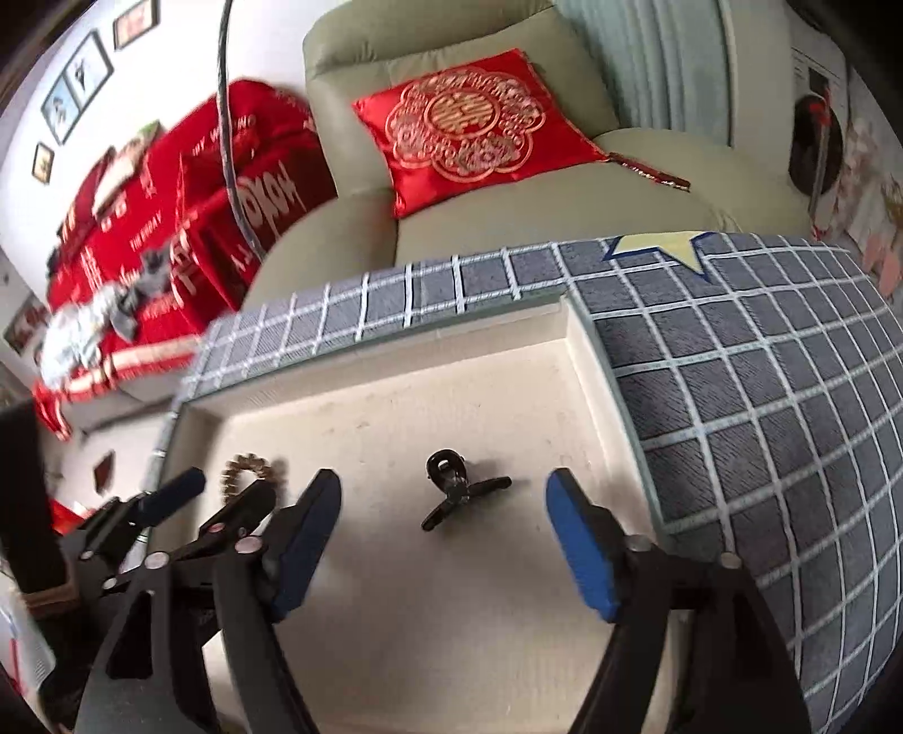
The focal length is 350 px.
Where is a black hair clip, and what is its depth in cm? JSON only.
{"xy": [446, 470], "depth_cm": 15.0}
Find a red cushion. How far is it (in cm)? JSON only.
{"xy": [452, 131], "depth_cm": 51.8}
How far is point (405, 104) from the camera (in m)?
0.536
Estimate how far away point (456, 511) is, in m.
0.154
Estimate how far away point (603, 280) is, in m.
0.214
